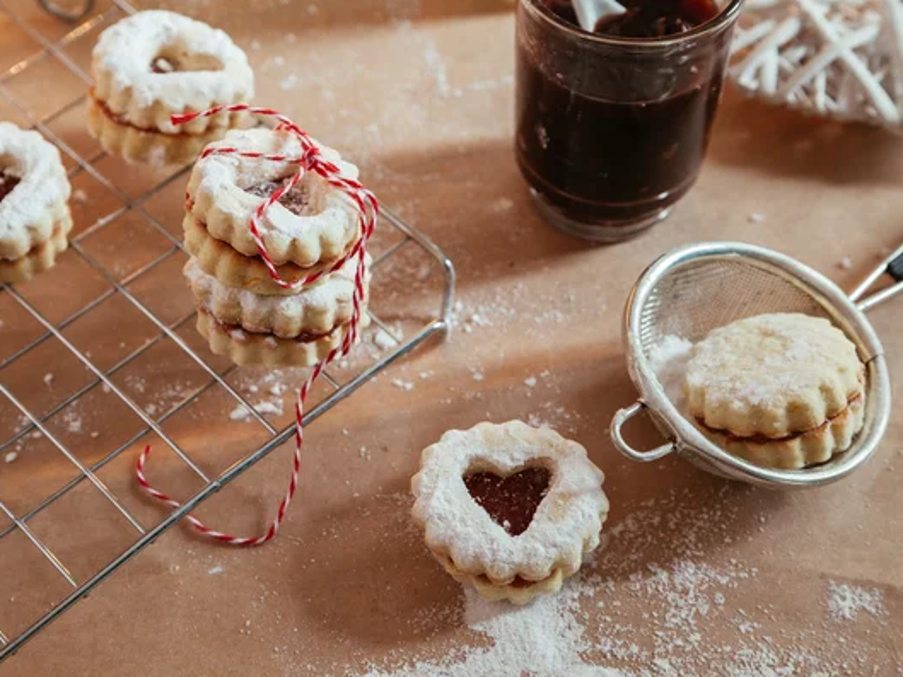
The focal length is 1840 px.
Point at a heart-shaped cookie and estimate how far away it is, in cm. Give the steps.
Position in the image: (514, 498)
Edges: (413, 480), (598, 532)
Apparent size = √((598 - 413)² + (532 - 480)²) = 192 px
True size ≈ 5.4 cm
Distance = focal length × true size / apparent size = 1840 × 5.4 / 192 = 51.8 cm
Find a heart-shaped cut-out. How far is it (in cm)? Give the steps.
Position in the image: (509, 495)
Edges: (470, 493), (543, 497)
Apparent size = √((543 - 470)² + (497 - 493)²) = 73 px
True size ≈ 2.1 cm
Distance = focal length × true size / apparent size = 1840 × 2.1 / 73 = 52.9 cm
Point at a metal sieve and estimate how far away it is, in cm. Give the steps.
Position in the image: (734, 297)
Edges: (625, 341), (881, 345)
Apparent size = √((881 - 625)² + (345 - 341)²) = 256 px
True size ≈ 7.8 cm
Distance = focal length × true size / apparent size = 1840 × 7.8 / 256 = 56.1 cm
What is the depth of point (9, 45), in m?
0.641
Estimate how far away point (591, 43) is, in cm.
52.0
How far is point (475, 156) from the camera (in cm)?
62.2
